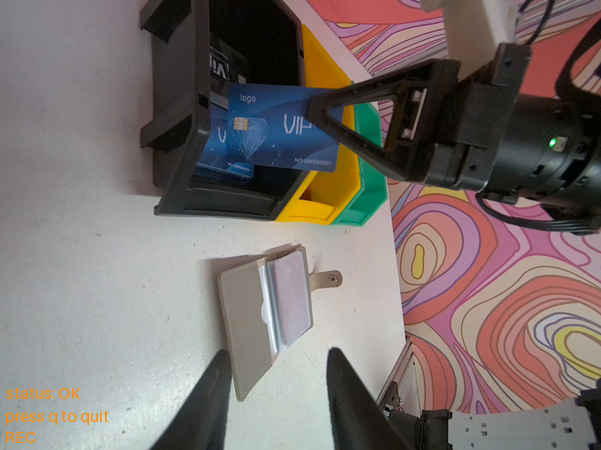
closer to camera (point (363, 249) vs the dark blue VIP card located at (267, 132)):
The dark blue VIP card located at (267, 132).
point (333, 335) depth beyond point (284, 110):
219 mm.
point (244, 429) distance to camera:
243 mm.
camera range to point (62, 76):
145 mm.
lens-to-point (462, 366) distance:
717 mm.
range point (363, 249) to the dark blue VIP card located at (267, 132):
404 mm.
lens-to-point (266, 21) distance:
228 mm.
